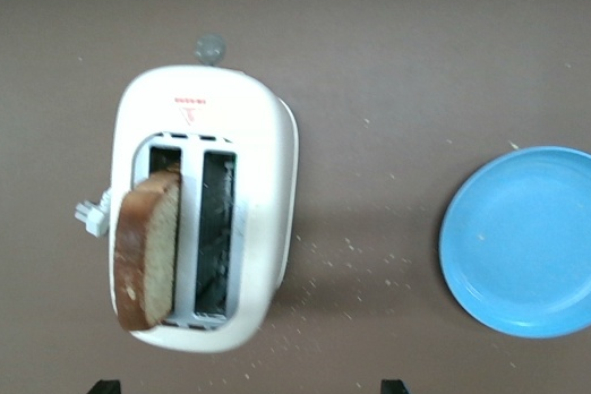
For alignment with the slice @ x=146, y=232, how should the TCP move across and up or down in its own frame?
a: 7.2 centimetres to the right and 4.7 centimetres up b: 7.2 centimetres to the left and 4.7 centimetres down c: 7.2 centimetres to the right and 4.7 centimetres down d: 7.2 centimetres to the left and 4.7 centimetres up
d
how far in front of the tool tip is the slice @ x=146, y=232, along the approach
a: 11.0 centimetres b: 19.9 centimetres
a
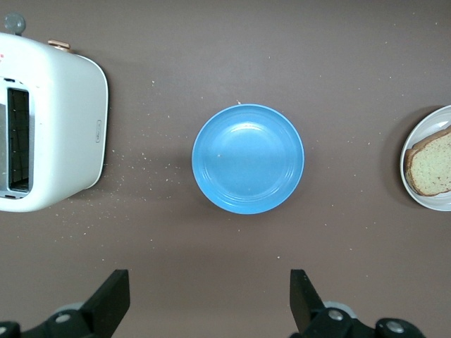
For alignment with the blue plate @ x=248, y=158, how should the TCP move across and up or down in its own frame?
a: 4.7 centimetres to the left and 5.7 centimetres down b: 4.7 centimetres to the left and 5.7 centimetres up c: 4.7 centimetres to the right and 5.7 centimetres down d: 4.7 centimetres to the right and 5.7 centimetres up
d
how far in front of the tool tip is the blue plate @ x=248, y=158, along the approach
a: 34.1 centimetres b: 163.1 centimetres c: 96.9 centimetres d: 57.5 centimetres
a
